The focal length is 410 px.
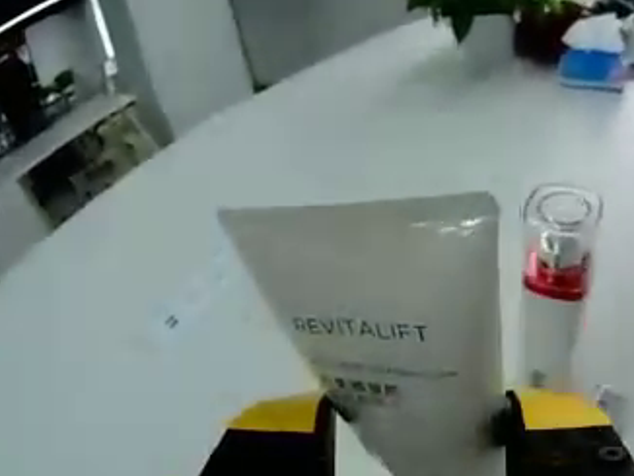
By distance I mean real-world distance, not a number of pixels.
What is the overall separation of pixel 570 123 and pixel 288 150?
0.484m

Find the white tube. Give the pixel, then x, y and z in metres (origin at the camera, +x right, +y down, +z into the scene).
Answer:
(382,335), at (0.012, 0.019, 0.078)

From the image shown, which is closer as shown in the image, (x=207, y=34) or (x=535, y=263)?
(x=535, y=263)

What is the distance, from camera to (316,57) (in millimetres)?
2941

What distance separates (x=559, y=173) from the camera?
0.448 meters

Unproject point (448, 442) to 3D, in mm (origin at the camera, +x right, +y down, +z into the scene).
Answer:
(31, 54, 94)

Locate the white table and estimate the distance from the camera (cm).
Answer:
[232,187], 67.5 cm

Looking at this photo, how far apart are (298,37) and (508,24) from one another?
2.474 m

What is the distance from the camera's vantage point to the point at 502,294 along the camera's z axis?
1.131 ft

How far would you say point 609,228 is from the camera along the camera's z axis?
1.154 feet

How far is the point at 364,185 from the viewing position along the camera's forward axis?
557mm

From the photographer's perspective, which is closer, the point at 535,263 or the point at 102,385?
the point at 535,263

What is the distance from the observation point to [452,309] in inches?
2.79

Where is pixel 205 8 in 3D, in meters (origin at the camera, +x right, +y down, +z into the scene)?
(-0.818, -1.480, 2.367)

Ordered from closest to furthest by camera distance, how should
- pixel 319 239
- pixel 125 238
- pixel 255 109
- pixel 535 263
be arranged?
pixel 319 239 < pixel 535 263 < pixel 125 238 < pixel 255 109

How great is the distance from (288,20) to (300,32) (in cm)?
13.7

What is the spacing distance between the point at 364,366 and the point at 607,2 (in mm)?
1316

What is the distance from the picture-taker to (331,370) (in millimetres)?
91

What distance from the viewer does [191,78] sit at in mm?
2501
